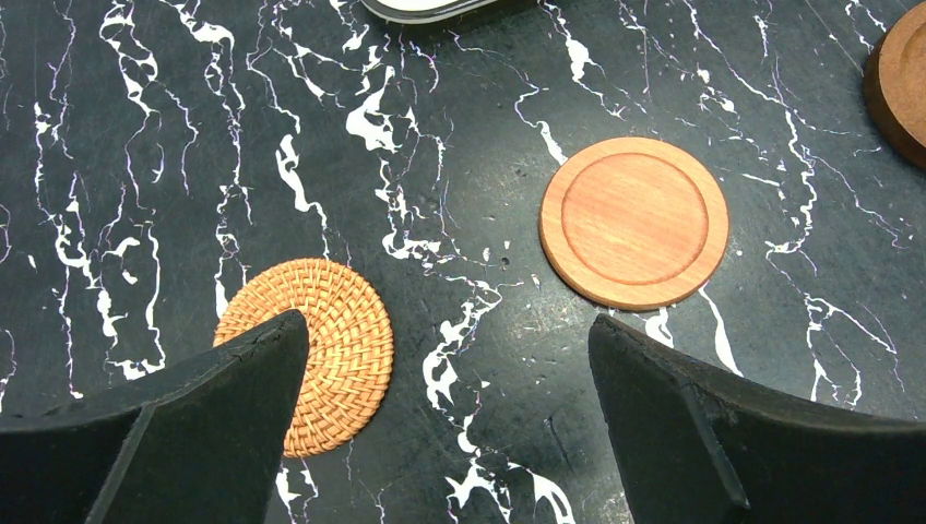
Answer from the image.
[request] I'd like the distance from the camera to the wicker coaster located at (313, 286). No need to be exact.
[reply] 24 centimetres.
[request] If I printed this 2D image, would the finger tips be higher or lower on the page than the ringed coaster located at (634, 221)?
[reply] Lower.
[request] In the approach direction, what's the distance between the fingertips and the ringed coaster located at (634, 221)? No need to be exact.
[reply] 8 centimetres.
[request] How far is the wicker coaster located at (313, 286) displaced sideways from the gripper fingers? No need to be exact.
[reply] Left: 7 centimetres.
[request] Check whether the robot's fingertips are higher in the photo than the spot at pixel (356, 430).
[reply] Yes.
